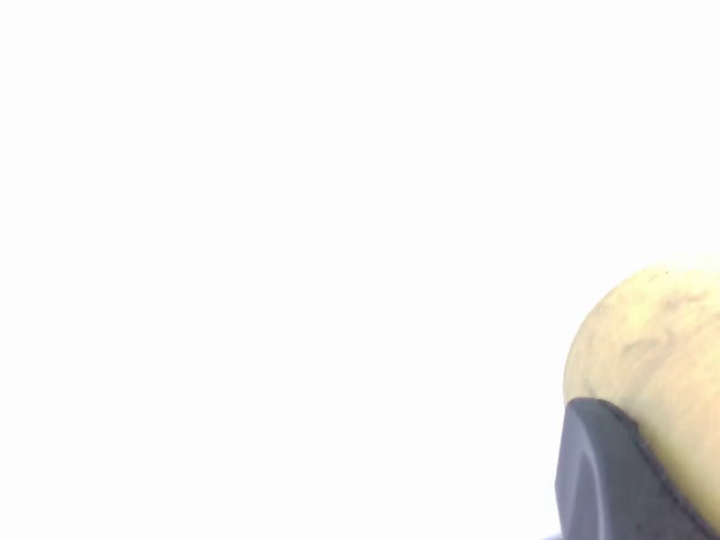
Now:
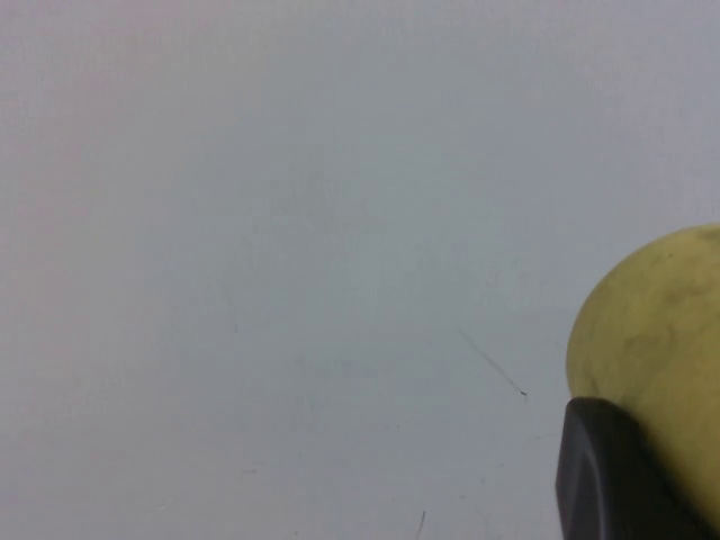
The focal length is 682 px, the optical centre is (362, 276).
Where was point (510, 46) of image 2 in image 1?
out of view
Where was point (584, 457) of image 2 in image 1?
on the gripper
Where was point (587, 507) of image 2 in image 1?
on the gripper
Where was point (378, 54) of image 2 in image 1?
out of view
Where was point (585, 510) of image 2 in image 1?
on the gripper
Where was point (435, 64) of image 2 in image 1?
out of view
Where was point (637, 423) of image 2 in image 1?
on the gripper
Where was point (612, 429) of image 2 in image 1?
on the gripper
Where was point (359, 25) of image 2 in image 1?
out of view
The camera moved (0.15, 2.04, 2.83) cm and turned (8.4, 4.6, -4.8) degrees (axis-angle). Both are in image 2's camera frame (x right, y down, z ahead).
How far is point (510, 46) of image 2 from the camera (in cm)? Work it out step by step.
Same point in image 1: out of view, so can't triangulate
Depth ~ 33.3 cm
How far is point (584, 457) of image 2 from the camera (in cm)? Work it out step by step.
Same point in image 1: it moves with the camera, so can't triangulate
Depth ~ 10.3 cm
